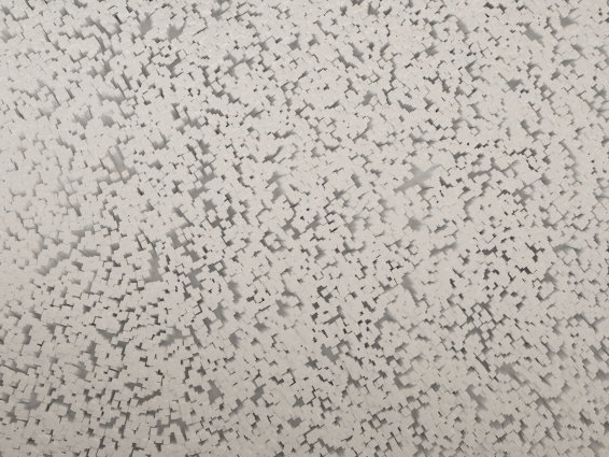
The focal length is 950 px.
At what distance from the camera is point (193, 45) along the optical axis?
1370 mm

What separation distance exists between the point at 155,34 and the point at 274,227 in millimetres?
332

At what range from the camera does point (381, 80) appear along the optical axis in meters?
1.40

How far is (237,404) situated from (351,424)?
0.53ft

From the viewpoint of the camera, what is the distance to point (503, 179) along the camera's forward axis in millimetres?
1415

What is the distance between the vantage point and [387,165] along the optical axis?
1.40 metres

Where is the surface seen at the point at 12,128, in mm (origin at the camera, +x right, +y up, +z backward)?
(-422, 143, -1359)

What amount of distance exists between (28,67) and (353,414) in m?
0.68

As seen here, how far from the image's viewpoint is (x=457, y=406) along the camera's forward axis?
1412 mm

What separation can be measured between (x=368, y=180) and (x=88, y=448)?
0.54 m

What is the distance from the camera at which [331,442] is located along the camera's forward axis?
139 centimetres

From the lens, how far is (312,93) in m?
1.39

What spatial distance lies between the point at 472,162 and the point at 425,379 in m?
0.32

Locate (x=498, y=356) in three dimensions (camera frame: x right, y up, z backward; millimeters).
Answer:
(279, -180, -1421)

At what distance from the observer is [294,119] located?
139cm

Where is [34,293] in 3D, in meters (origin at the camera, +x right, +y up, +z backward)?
(-0.38, -0.09, -1.36)

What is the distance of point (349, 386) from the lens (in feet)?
4.58

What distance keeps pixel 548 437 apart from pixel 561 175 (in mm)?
372
